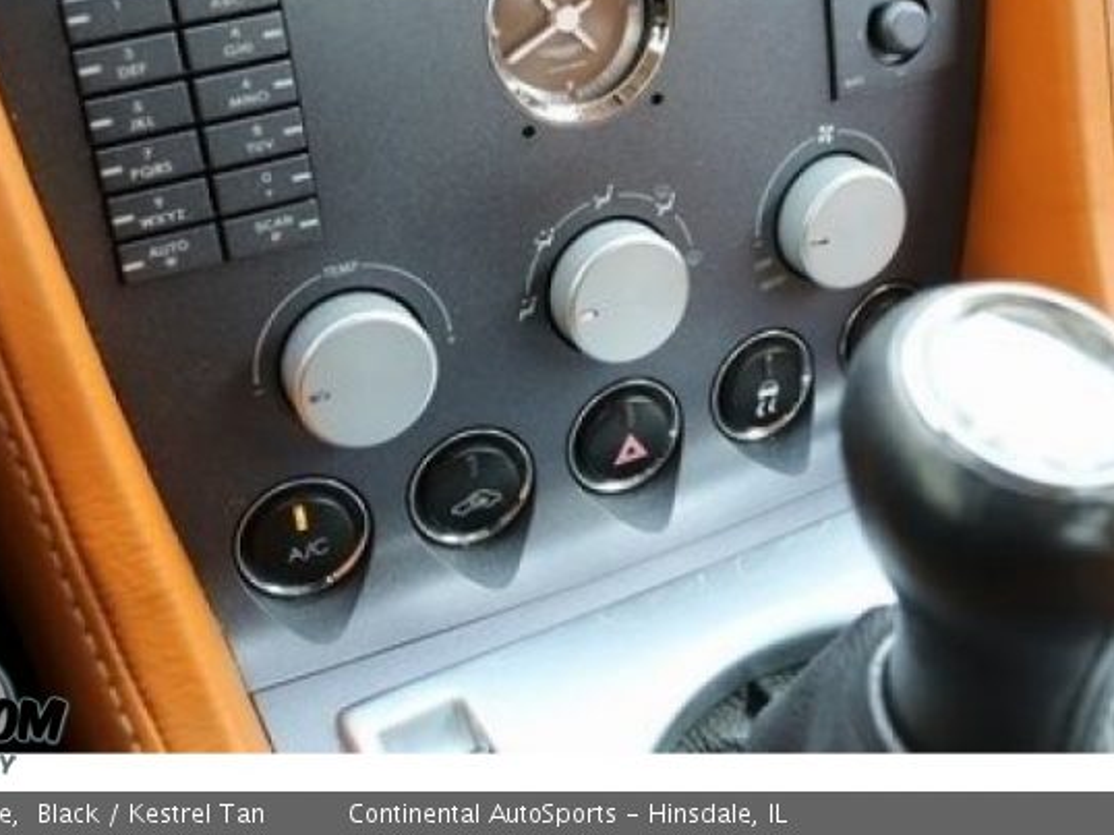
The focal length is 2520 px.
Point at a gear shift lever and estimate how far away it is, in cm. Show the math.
Location: (1003, 527)
Endpoints: (928, 751), (1073, 303)
Size in the image = √((1073 - 928)² + (751 - 303)²) = 471 px
Actual size ≈ 7.8 cm
Depth = focal length × actual size / size in the image = 2520 × 7.8 / 471 = 41.7 cm
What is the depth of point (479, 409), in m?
0.540
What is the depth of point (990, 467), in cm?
40.9
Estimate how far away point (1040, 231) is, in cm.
57.9
